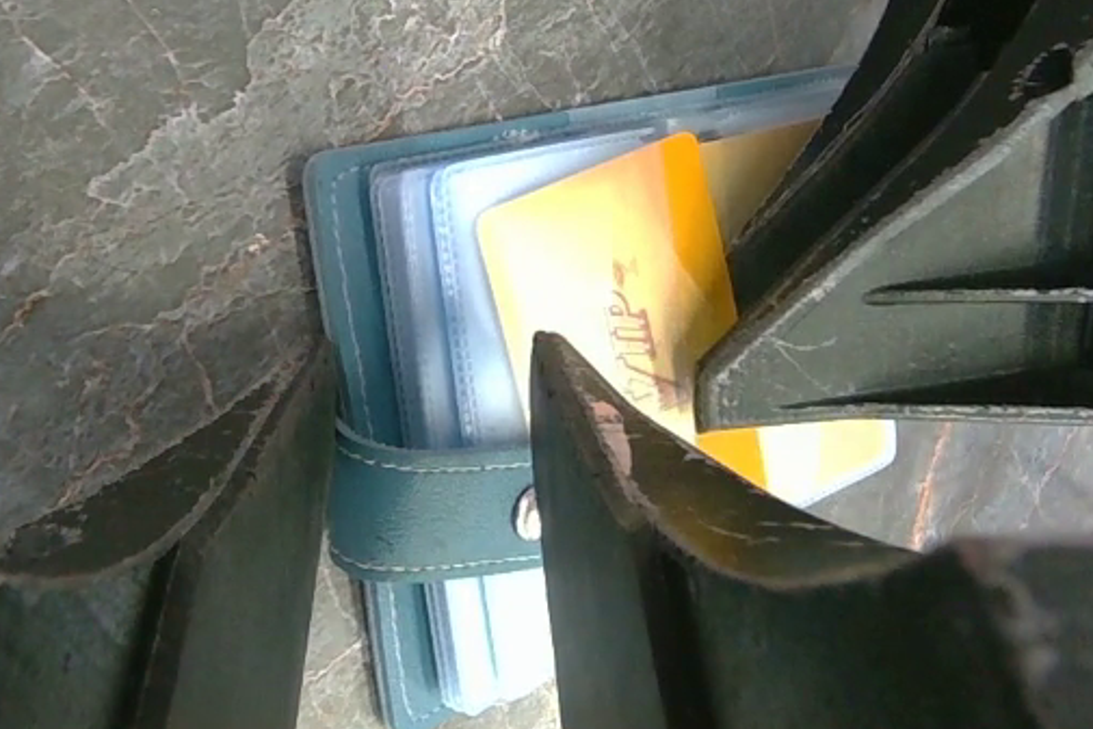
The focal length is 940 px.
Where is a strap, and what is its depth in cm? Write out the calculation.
Location: (425, 502)
Opposite edges: (430, 581), (442, 451)
Apparent size = sqrt((442 - 430)^2 + (581 - 451)^2) = 131 px
True size ≈ 2.1 cm
Depth = focal length * true size / apparent size = 940 * 2.1 / 131 = 15.1 cm
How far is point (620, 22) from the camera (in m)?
0.189
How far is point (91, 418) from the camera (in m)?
0.132
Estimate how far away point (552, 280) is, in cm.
16.4
